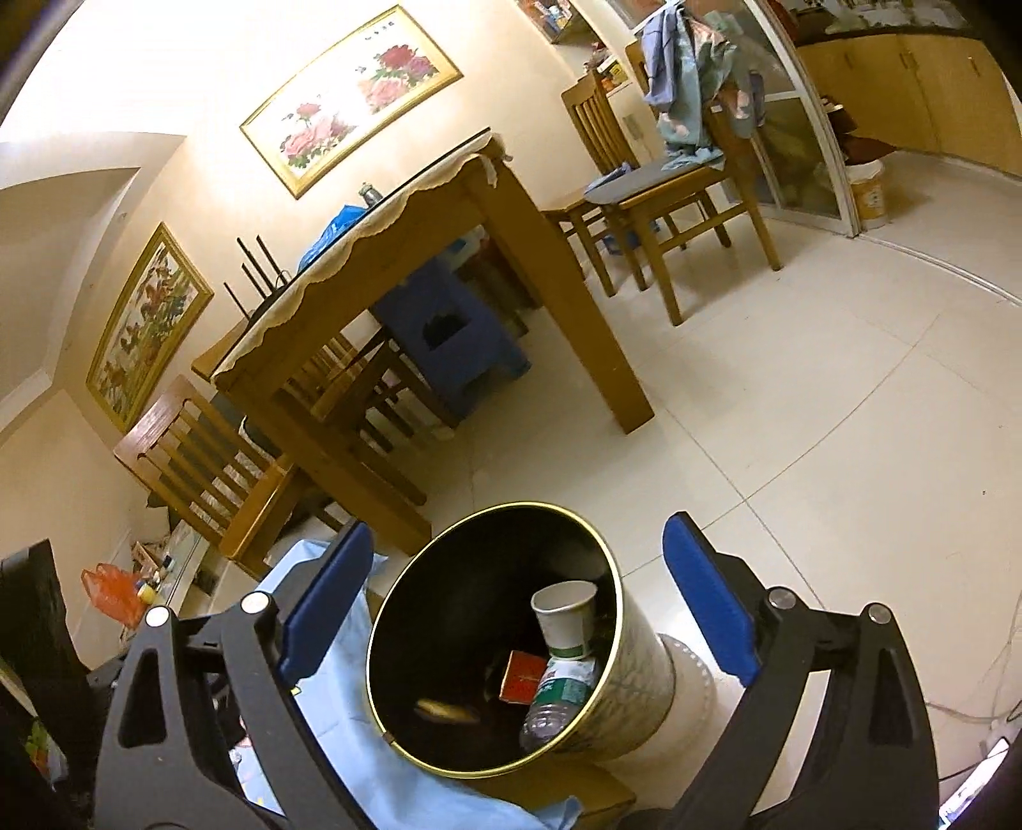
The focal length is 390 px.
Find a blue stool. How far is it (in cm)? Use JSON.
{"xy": [448, 332], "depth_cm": 147.4}
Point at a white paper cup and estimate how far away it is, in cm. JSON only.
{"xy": [566, 606], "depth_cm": 34.9}
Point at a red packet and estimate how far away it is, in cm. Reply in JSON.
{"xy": [523, 672], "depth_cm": 40.4}
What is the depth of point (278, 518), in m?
0.870
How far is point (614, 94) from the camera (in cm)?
146.0
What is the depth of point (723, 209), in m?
1.404
